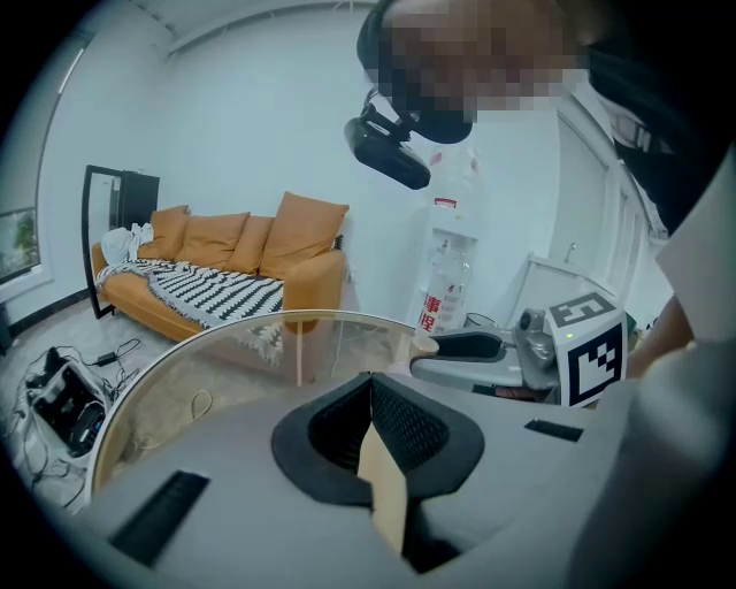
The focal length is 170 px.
Is the separation between pixel (321, 242) and the camera under 20 inches? -> No.
Determine the distance from the orange sofa @ (247, 259) to pixel (397, 200). Reply in plain English. -> Estimated: 36.9 inches.
Which object lies further away from the lens, the orange sofa @ (247, 259) or pixel (478, 287)? Reply in plain English. -> Looks like pixel (478, 287).
How far is pixel (490, 245) from where the picture was taken? Reply in plain English. -> About 43.3 inches.
Depth estimate for pixel (315, 213), please. Reply in plain English. -> Looks like 35.9 inches.
Work out how far pixel (518, 265) is from the camera's viewpoint. Reply in plain English. -> 45.0 inches, roughly.
How far does the camera sit from pixel (397, 200)? Reply in plain English. -> It's about 39.6 inches away.
